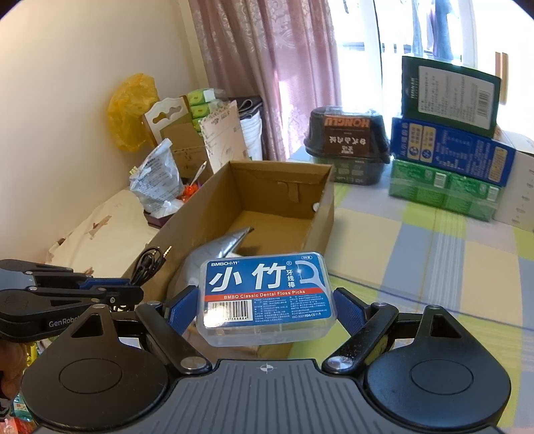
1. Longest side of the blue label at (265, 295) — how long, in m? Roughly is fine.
Best guess, 0.06 m.
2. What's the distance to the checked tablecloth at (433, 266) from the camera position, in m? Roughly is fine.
Depth: 0.36 m.
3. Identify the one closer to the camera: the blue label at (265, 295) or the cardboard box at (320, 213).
Looks like the blue label.
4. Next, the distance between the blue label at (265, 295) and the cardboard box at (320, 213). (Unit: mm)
It comes to 231 mm.
